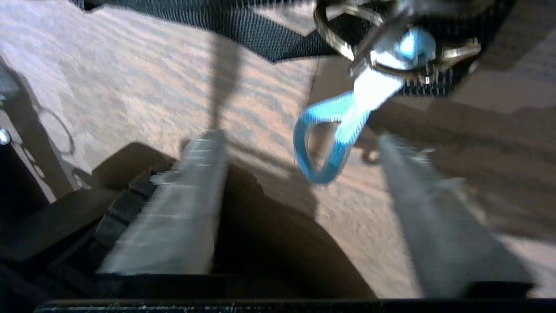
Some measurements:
Is the spot at (245, 150) more than 15 inches from where the picture was taken?
Answer:
nope
What's the distance to the spot at (528, 38) from the camera position?
Answer:
around 5.5 inches
Can you measure the spot at (239, 176) to the spot at (528, 38)?
Answer:
around 9.9 inches
Quick one: depth of the spot at (84, 156)?
Answer:
around 17.2 inches
